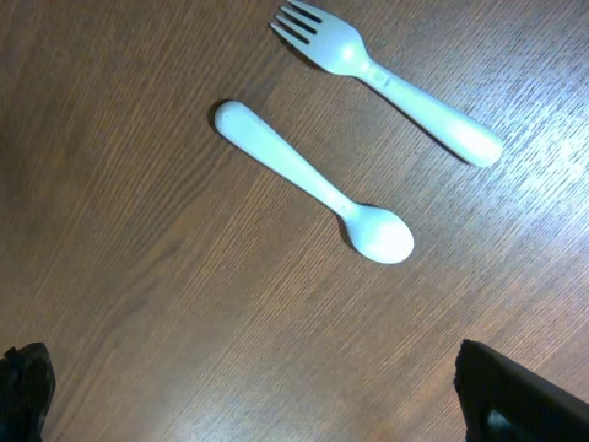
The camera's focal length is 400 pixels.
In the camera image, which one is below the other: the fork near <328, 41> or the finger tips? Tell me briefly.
The finger tips appear below the fork near <328, 41> in the camera image.
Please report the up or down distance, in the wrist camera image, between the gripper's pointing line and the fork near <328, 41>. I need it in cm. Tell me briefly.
Go 7.0 centimeters up.
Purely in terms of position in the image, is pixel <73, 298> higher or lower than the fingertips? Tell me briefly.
Pixel <73, 298> is higher in the image.
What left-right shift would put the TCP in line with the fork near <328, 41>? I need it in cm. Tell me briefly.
My estimate is 4.5 centimeters to the right.
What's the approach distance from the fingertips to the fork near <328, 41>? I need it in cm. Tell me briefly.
16.7 centimeters or so.
